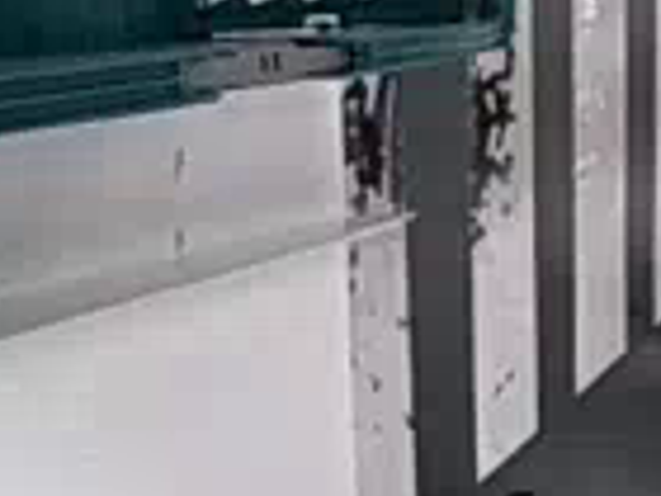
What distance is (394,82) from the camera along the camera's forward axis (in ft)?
7.004

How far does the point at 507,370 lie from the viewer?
274.2 cm

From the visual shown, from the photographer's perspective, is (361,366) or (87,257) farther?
(361,366)

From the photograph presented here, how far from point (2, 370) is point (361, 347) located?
5.573 feet

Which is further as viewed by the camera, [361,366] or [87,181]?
[361,366]

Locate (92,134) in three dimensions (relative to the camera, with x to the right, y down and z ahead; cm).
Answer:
(-9.5, -4.7, 44.0)

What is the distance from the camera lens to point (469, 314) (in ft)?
8.233

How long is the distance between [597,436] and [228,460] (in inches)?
123.83

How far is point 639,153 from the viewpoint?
3.679 meters

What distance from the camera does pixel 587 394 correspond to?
3.334 m

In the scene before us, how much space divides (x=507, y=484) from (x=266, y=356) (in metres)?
2.382

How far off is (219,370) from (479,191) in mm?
2069

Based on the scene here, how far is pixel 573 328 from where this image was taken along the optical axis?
3.169 meters

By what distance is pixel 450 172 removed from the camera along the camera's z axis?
2385 millimetres

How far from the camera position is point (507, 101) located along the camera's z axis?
104.11 inches

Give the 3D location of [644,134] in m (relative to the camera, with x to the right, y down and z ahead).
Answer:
(1.189, -0.430, 3.747)

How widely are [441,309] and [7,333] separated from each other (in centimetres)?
203.3

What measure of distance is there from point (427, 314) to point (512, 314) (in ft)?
1.658

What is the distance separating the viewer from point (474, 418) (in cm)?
256.1

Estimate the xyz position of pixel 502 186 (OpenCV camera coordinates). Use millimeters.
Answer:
(453, -160, 2635)
